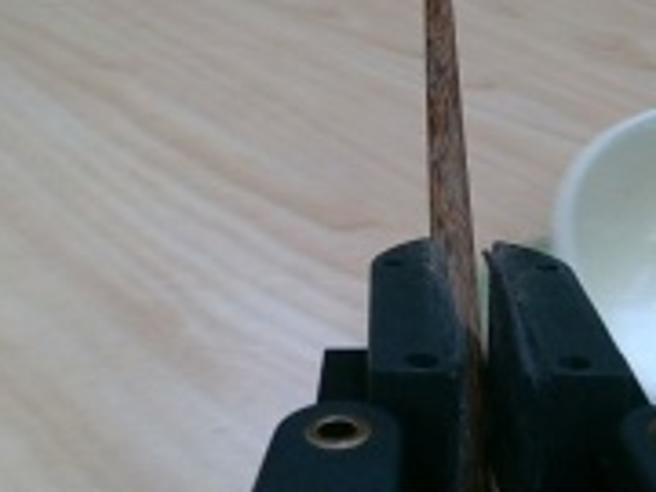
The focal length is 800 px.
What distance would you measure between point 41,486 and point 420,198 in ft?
0.486

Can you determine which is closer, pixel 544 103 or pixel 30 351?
pixel 30 351

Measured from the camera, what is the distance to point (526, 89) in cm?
32.4

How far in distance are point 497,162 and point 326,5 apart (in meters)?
0.127

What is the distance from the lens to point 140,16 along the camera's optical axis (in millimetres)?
355

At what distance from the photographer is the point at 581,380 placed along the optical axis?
7.1 centimetres

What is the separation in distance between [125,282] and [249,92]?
0.343ft

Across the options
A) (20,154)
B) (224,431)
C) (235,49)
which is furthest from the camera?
(235,49)

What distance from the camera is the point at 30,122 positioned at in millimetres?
301

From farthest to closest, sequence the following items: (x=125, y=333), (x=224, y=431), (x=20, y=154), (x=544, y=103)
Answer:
(x=544, y=103) → (x=20, y=154) → (x=125, y=333) → (x=224, y=431)

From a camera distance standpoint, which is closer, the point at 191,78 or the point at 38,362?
the point at 38,362

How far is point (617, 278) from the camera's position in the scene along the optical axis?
0.673 ft

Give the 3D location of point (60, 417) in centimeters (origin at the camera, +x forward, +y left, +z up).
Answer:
(21.2, 6.9, -4.5)

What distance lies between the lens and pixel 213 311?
0.779ft

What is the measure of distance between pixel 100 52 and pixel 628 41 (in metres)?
0.229

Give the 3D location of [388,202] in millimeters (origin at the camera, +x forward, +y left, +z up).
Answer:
(273, -21, 15)

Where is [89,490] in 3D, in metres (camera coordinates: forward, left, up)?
(0.197, 0.058, -0.060)

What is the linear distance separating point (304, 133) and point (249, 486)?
14.5cm

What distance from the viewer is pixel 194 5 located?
1.191ft

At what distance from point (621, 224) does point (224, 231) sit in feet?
0.412

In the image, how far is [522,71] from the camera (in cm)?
33.3

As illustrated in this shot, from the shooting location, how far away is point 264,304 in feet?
0.786

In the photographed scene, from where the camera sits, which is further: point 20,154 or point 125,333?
point 20,154
